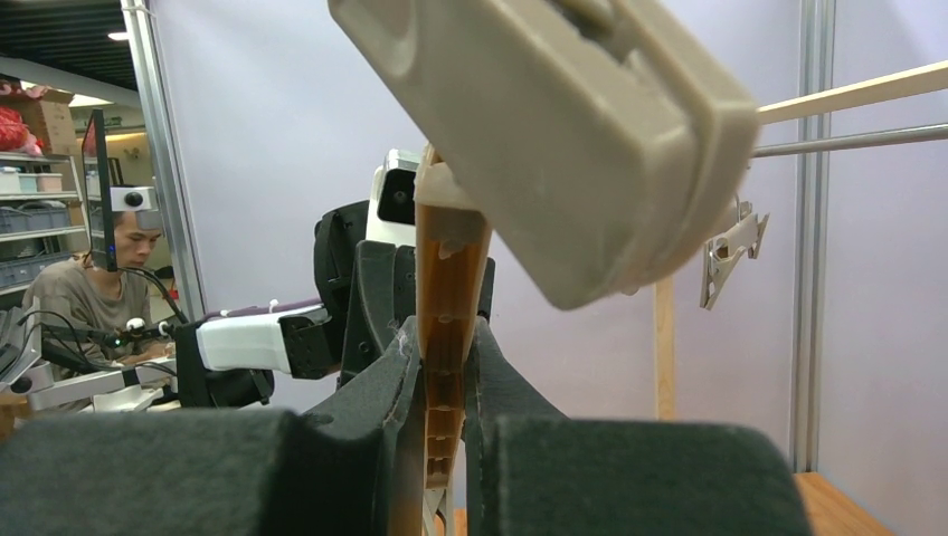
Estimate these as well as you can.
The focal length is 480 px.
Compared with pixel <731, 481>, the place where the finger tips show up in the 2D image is higher.
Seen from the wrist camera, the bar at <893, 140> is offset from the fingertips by 0.279 m right.
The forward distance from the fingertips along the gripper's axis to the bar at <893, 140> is 0.179 m.
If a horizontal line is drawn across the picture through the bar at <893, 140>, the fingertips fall below it.
